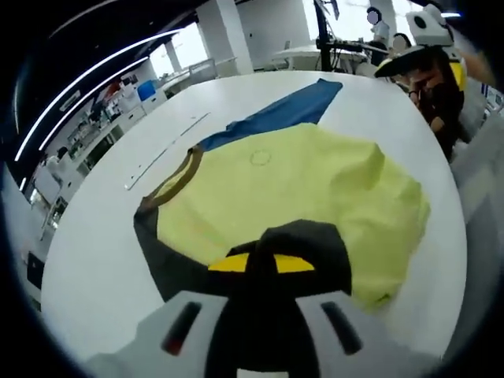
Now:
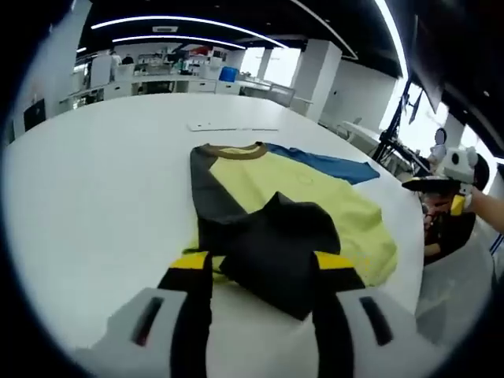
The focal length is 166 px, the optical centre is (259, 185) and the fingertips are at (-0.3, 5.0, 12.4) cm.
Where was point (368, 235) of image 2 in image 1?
[377, 191]
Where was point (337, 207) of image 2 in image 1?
[319, 172]
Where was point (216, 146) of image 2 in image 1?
[152, 194]
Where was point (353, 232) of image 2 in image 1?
[356, 204]
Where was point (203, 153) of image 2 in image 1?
[143, 217]
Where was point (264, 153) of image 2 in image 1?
[200, 160]
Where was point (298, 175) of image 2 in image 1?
[250, 155]
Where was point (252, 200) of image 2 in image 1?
[207, 243]
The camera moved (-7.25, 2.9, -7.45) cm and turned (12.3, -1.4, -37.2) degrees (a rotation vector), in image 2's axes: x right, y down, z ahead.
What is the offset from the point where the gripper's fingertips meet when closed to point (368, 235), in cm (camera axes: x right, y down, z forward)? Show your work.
Match in image 1: (377, 191)
Lens distortion: noticeable, but triangulation still works here
Without the rotation = (377, 191) rotated by (-12.3, 1.4, 37.2) degrees = (351, 306)
Parallax in y = 306 - 235 = 71 px
Pixels from centre = 306 - 185 = 121 px
Depth = (focal length · move down - pixels from centre · move ahead) / parallax = (166 · 2.9 - 121 · (-7.45)) / 71 = (481.4 - (-901.45)) / 71 = 1382.85 / 71 = 19.5 cm
Right of the camera ≈ 15.8 cm
Down from the camera ≈ 7.2 cm
From the fingertips = (right, down, depth) - fingertips = (15.8, 7.2, 19.5) - (-0.3, 5.0, 12.4) = (16.1, 2.2, 7.1) cm
Between the fingers? no
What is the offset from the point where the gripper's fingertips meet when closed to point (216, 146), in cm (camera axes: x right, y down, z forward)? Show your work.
Match in image 1: (152, 194)
Lens distortion: too large to triangulate
Depth ≈ 31.3 cm
Right of the camera ≈ -8.4 cm
Down from the camera ≈ -7.5 cm
From the fingertips = (right, down, depth) - fingertips = (-8.4, -7.5, 31.3) - (-0.3, 5.0, 12.4) = (-8.1, -12.5, 18.9) cm
Between the fingers? no
